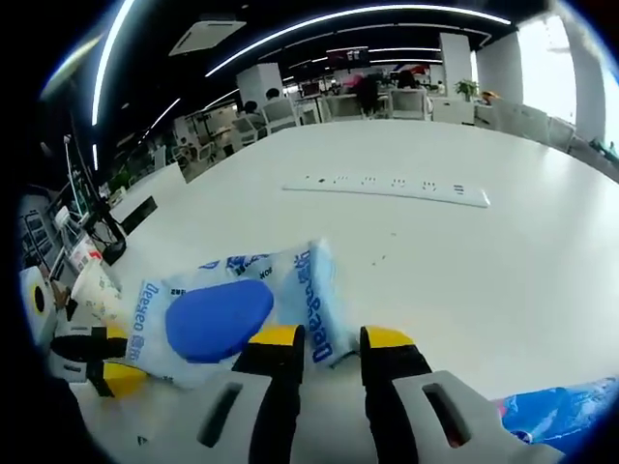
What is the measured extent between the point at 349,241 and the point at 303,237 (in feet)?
0.16

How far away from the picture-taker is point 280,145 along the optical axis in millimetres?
602

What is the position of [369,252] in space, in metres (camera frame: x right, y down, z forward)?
(0.039, 0.015, 0.179)

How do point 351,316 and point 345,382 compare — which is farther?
point 351,316

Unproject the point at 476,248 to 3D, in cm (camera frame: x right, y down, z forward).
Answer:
(14.0, 1.2, 15.5)

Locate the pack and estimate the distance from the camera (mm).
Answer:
[227, 314], 132 mm

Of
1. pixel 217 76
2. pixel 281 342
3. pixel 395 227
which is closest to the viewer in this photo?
pixel 281 342

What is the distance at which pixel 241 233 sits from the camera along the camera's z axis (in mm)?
242

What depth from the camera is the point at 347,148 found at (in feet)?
1.43

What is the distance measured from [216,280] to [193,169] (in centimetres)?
412.7

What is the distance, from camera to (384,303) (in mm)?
138

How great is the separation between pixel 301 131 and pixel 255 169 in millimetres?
387

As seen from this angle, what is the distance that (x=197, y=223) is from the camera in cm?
29.2

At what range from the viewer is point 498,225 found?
6.62 inches

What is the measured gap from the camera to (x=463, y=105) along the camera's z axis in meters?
1.96

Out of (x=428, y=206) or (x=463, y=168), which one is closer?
(x=428, y=206)

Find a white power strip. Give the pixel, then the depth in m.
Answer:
[388, 187], 0.264 m

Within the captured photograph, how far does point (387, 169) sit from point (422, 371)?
0.30m

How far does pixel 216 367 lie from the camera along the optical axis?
4.00 inches
